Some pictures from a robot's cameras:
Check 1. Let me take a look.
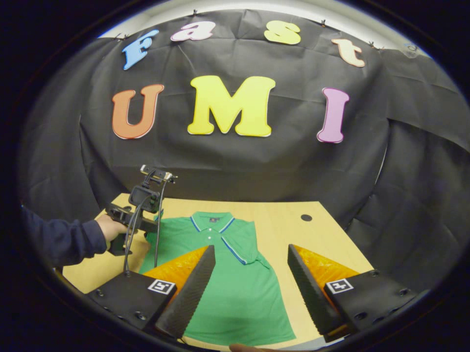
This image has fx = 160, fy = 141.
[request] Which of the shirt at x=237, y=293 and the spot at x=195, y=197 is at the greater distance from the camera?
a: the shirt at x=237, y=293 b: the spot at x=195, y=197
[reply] b
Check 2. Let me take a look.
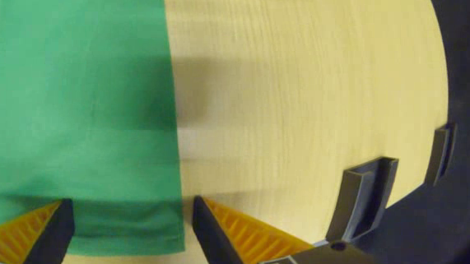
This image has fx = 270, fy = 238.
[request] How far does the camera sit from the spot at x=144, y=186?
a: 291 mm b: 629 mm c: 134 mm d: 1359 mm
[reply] c
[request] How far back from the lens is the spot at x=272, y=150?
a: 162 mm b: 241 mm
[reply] a
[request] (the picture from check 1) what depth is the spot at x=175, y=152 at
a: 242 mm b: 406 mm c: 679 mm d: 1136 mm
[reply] c
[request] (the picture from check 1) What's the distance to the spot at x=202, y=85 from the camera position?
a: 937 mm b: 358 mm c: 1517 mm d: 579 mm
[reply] d
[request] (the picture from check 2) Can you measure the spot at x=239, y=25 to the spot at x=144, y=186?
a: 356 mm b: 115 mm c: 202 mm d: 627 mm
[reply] b
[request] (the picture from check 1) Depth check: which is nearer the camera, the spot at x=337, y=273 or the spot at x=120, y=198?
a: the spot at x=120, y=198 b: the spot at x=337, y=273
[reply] b
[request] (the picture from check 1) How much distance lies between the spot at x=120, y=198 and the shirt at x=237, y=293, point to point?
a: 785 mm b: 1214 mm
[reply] a
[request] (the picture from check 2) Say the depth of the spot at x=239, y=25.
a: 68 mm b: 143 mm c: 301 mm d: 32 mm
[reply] b
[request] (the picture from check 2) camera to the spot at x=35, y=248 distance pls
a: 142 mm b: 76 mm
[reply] b
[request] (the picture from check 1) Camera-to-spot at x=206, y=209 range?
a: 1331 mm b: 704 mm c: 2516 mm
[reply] b
